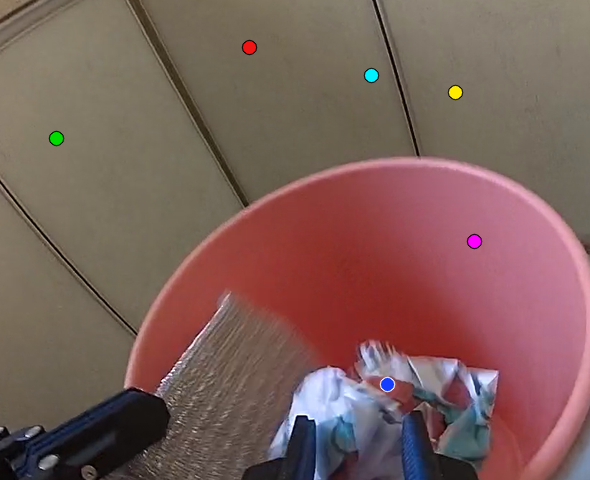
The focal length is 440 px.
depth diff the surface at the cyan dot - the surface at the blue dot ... 0.482 m
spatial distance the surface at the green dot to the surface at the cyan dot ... 0.457 m
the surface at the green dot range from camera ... 0.548 m
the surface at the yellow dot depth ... 0.580 m
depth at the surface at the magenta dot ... 0.232 m
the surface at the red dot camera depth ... 0.653 m
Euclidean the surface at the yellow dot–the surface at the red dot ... 0.319 m
